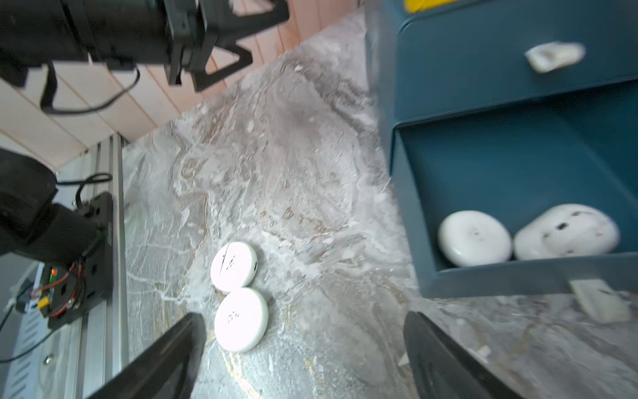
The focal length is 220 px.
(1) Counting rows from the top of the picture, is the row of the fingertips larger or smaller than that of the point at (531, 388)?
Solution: The row number is smaller for the fingertips.
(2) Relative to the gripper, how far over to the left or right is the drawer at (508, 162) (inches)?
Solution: About 8.1 in to the right, I think.
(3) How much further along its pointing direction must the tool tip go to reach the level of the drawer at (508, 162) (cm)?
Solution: Around 15.8 cm to go.
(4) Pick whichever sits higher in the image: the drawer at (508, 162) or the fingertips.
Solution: In the image, the drawer at (508, 162) appears higher than the fingertips.
